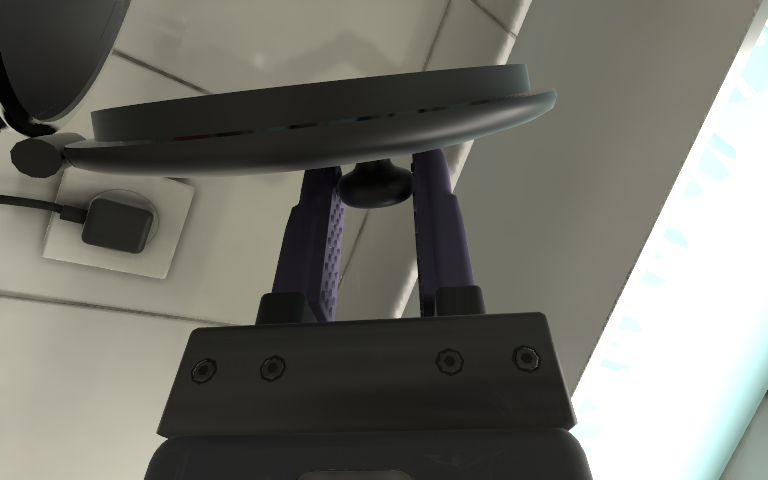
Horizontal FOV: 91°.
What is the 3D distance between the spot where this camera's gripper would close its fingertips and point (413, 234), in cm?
32.8

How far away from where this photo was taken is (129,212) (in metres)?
0.276

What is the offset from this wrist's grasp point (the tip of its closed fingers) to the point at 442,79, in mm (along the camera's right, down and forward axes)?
(12, -2, -68)

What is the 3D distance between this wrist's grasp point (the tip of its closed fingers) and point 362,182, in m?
0.021

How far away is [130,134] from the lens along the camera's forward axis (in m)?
0.062

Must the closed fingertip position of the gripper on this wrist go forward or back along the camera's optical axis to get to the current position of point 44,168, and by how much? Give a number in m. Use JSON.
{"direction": "back", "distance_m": 0.058}

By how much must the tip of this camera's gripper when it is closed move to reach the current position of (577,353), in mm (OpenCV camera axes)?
(146, 108, 152)

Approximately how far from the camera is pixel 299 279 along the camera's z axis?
91mm

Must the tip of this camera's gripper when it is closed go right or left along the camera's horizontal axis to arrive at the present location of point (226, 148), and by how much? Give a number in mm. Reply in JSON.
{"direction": "left", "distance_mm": 19}

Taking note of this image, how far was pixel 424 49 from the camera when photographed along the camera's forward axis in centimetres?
39.3

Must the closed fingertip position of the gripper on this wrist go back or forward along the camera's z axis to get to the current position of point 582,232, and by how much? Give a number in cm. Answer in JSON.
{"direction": "forward", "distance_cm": 17.3}

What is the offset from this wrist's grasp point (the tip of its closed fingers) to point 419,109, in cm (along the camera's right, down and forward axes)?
(0.8, 0.3, -6.9)

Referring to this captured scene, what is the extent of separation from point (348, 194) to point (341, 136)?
0.195ft

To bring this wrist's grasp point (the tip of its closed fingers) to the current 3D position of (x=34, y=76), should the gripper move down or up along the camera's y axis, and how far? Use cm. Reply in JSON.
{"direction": "up", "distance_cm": 1.9}

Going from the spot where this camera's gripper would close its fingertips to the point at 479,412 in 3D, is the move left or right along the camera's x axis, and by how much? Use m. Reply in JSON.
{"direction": "right", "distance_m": 0.017}

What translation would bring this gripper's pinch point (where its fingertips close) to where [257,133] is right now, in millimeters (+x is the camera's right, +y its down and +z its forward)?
(-15, 9, -77)

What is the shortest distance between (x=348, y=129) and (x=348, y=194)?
0.196 feet

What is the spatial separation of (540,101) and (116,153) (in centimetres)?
7.0

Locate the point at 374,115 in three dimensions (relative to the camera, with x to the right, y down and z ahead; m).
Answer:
(-0.001, -0.019, 0.057)

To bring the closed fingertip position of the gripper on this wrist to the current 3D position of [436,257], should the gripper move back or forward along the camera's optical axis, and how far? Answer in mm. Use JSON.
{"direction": "back", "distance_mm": 37}
